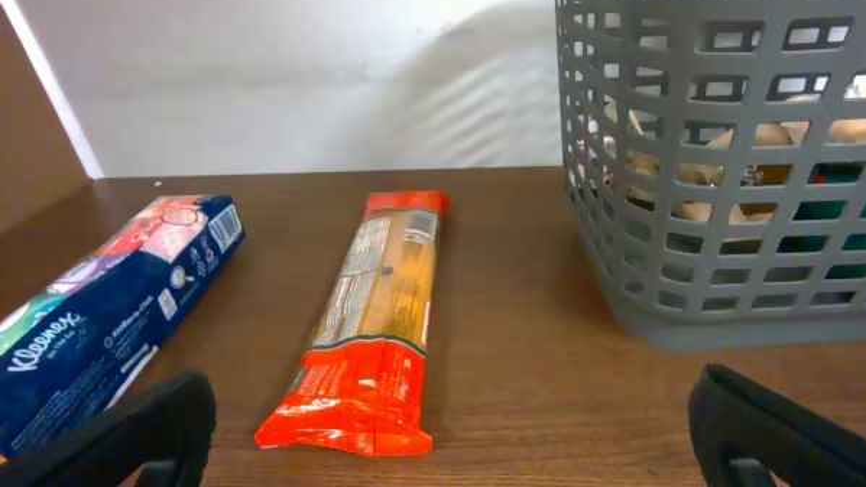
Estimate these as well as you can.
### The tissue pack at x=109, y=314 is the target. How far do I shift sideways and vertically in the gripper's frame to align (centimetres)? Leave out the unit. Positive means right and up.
(-23.7, -11.6)

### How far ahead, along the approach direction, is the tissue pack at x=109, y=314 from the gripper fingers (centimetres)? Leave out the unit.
18.2

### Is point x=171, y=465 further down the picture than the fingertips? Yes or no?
yes

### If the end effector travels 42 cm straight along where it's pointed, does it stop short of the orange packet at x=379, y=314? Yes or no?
no

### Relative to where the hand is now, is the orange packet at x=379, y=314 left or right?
left

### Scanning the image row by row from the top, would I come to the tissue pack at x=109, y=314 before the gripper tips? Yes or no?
yes

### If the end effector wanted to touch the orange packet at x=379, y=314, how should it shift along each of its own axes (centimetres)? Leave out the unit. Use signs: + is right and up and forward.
(-5.7, -12.1, 19.1)

